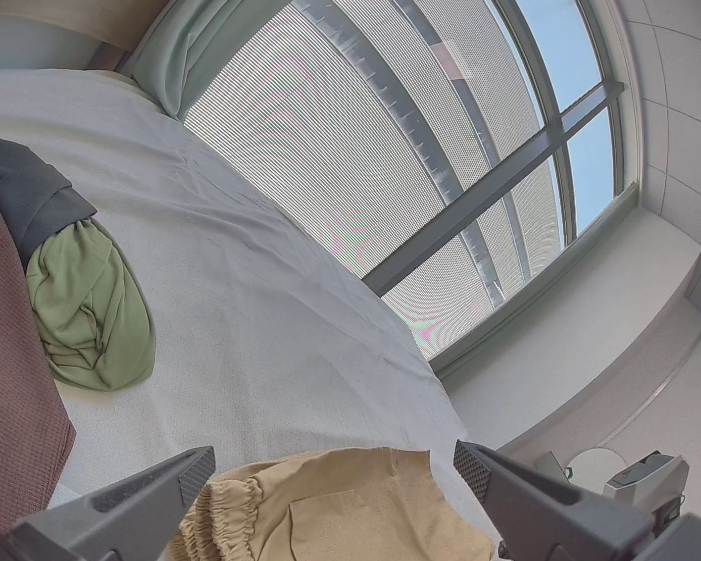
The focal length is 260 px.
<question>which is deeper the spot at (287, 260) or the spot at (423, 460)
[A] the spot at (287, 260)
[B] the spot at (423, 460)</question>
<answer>[A]</answer>
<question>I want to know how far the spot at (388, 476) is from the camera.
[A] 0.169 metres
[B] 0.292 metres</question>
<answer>[B]</answer>
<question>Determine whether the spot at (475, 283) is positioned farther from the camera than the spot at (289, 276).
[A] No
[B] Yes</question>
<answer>[B]</answer>
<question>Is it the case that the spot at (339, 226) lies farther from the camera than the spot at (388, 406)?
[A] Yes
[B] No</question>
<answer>[A]</answer>
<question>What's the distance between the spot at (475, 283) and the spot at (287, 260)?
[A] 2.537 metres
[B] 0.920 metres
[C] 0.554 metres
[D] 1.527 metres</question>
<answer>[D]</answer>
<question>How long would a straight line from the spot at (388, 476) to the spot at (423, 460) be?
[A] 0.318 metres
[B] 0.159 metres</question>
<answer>[B]</answer>
